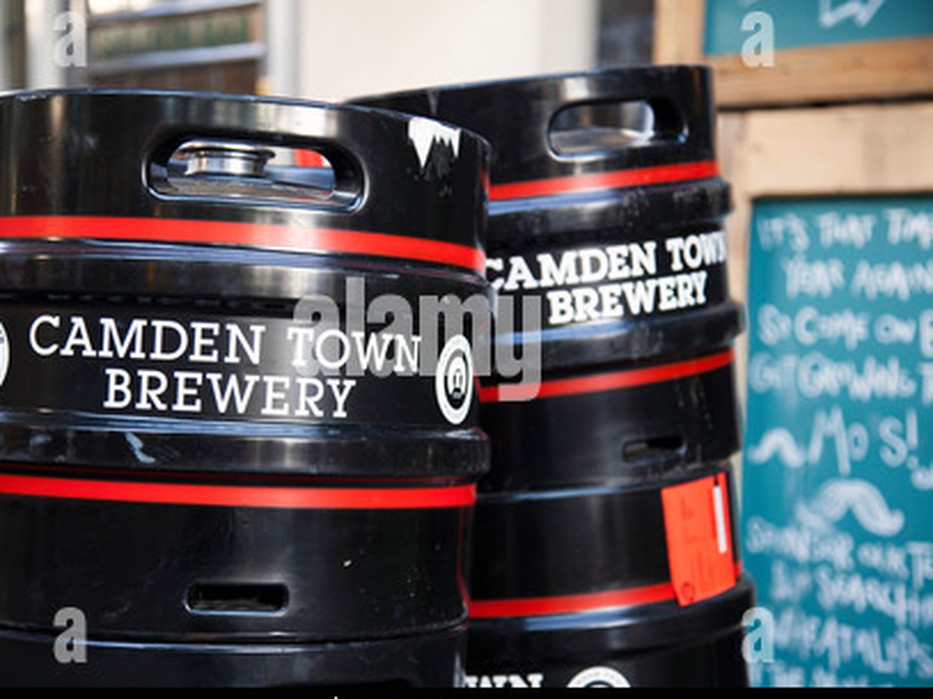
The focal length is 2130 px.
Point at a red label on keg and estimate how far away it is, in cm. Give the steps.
Location: (698, 539)
Edge pixels: (698, 480), (702, 599)
Size in pixels = sqrt((702 - 698)**2 + (599 - 480)**2) = 119 px
True size ~ 10.3 cm
Depth = focal length * true size / size in pixels = 2130 * 10.3 / 119 = 184.4 cm
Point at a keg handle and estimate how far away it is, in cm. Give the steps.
Location: (253, 173)
Edge pixels: (150, 166), (358, 182)
Size in pixels = sqrt((358 - 150)**2 + (182 - 166)**2) = 209 px
True size ~ 15.5 cm
Depth = focal length * true size / size in pixels = 2130 * 15.5 / 209 = 158.0 cm
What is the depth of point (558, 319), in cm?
176.4
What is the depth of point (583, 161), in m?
1.767
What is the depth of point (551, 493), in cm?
178.1
